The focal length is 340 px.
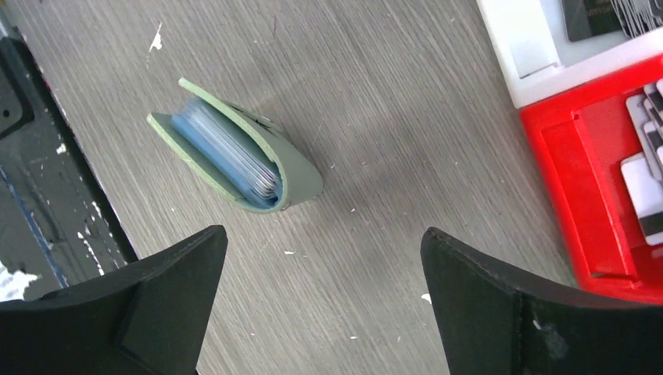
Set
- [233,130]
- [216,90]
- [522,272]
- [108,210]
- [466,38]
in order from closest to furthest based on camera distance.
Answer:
1. [522,272]
2. [233,130]
3. [466,38]
4. [216,90]
5. [108,210]

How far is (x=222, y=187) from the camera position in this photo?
147 mm

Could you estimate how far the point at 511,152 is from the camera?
0.742ft

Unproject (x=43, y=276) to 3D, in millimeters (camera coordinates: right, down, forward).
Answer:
(-237, 71, 279)

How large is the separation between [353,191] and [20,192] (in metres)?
0.276

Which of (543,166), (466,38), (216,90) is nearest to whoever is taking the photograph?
(543,166)

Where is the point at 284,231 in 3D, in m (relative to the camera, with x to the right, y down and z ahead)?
(-0.032, 0.030, 0.252)

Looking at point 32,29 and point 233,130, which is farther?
point 32,29

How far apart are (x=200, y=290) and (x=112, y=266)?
203 millimetres

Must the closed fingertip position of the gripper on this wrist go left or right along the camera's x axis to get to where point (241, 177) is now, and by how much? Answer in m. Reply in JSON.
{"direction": "left", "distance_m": 0.035}

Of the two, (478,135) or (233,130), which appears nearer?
(233,130)

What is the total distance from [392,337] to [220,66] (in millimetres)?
238

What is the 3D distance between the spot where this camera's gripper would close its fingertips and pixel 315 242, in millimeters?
102

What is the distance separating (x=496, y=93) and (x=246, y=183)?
0.582 feet

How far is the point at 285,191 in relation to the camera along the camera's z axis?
14.6cm

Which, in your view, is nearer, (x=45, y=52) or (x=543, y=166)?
(x=543, y=166)

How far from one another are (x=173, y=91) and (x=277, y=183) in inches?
6.29

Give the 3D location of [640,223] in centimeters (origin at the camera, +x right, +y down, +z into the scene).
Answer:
(19.7, 2.0, 21.1)

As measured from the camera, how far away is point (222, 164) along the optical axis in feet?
0.501

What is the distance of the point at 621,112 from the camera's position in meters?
0.211

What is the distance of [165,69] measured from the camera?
0.844 feet

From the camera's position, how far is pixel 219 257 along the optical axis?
0.464 ft

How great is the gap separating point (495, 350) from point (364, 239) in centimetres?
16.1

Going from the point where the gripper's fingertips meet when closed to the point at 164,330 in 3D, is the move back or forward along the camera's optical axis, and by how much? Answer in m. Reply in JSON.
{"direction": "back", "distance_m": 0.055}

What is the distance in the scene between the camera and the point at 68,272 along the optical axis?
27.8 centimetres

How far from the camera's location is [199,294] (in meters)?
0.120

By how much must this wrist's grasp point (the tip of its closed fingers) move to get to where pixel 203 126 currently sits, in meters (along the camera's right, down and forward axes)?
(-0.053, -0.048, 0.004)
